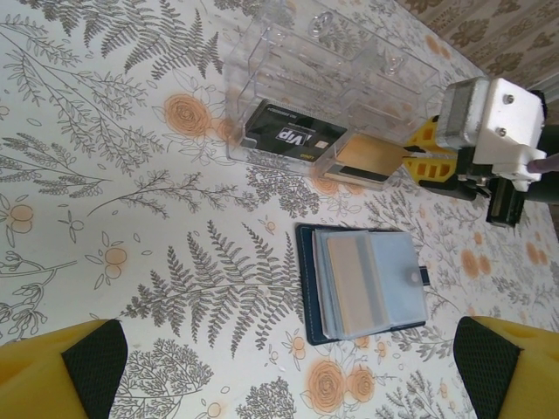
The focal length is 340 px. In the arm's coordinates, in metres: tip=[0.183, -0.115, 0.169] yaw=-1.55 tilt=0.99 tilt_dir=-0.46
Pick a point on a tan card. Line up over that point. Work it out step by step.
Tan card: at (355, 284)
Spot straight below the gripper: (146, 342)
Error right in the picture: about 0.177 m
Error up in the picture: about 0.050 m
Picture right, in the arm's axes = (cos(yaw), sin(yaw)) = (cos(-1.55), sin(-1.55)) = (0.021, -1.000)
Picture up, in the arm's axes = (-sin(yaw), cos(yaw)) = (1.000, 0.021)
Move = error right * picture right + error up * picture up = 0.177 * (0.021, -1.000) + 0.050 * (1.000, 0.021) = (0.054, -0.176) m
Target = tip + move = (0.183, -0.115) + (0.054, -0.176) = (0.237, -0.291) m
Length of the move = sqrt(0.054^2 + (-0.176)^2) = 0.184 m
Lined up before the move (within 0.02 m)? 0.184 >= 0.02, so no
